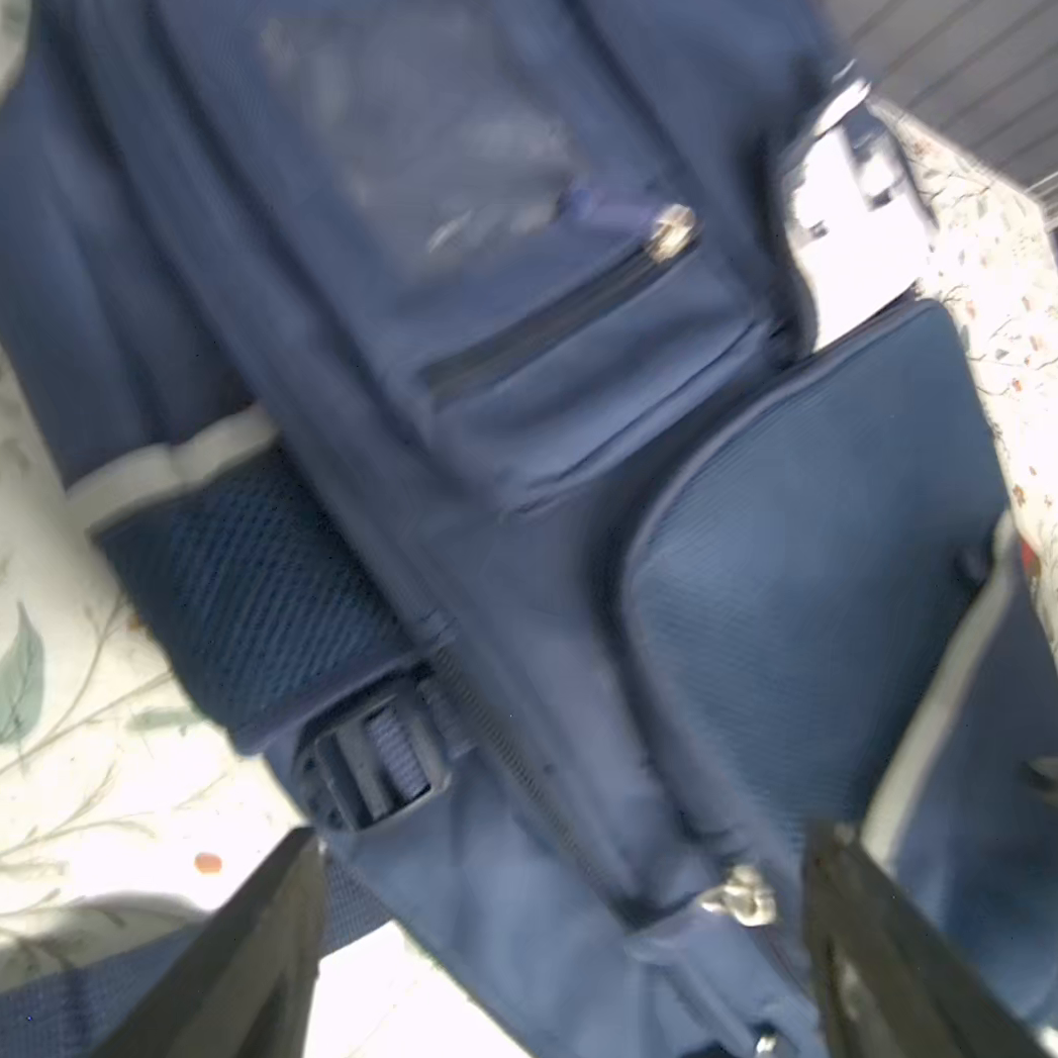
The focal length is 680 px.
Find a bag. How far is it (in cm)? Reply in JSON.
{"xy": [569, 561], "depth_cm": 16.7}
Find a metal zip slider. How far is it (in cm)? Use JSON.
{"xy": [744, 897], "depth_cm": 15.4}
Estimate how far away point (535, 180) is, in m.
0.199
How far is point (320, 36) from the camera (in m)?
0.185
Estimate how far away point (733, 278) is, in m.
0.212
